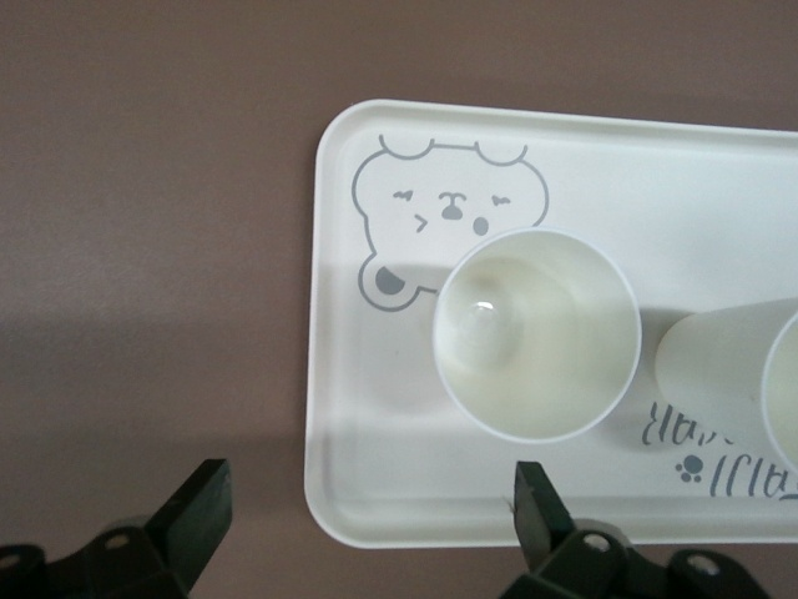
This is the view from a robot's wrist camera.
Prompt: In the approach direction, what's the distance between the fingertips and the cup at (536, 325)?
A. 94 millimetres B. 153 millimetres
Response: A

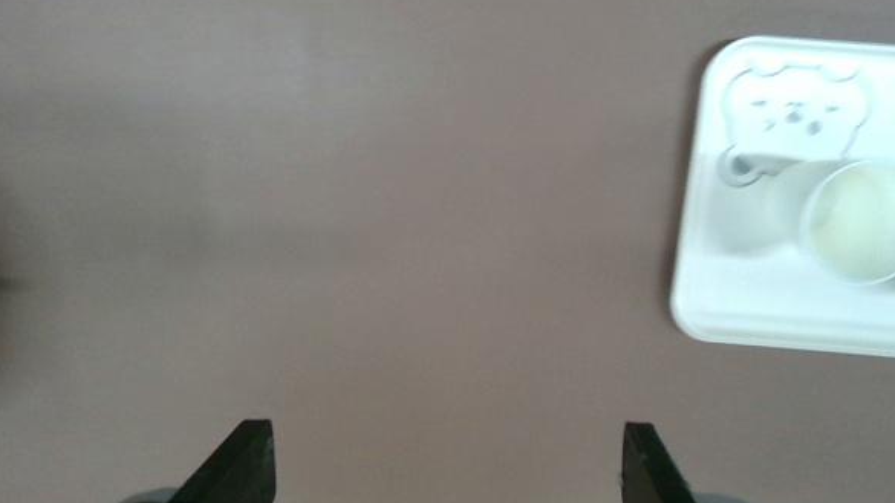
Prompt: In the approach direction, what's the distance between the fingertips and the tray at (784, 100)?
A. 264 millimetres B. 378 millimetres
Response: A

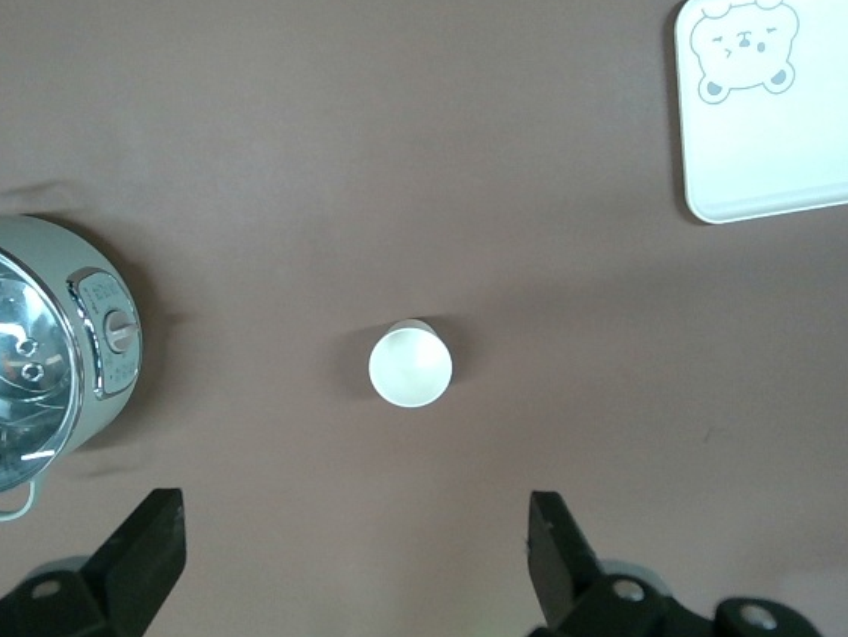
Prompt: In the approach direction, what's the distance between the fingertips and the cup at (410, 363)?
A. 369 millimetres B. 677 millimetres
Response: A

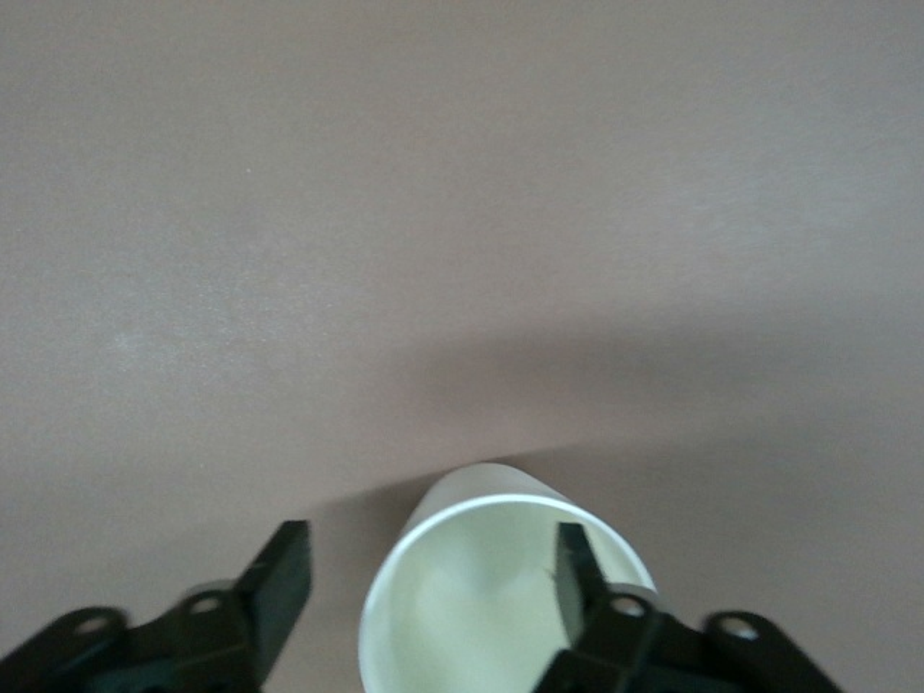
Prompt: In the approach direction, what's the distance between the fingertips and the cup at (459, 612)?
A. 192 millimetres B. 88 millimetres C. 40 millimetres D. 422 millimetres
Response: C

